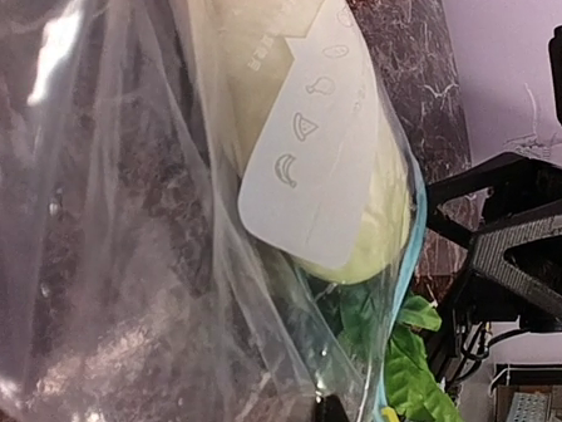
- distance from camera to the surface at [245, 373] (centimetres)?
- Approximately 16.7 cm.
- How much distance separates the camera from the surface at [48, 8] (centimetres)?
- Approximately 11.3 cm.
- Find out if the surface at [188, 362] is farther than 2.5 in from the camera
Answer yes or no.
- yes
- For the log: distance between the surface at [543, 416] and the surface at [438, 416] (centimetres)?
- Around 71.6 cm.
